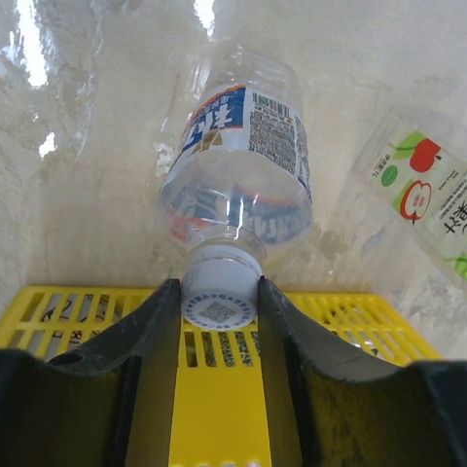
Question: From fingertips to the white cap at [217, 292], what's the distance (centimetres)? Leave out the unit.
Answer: 1.5

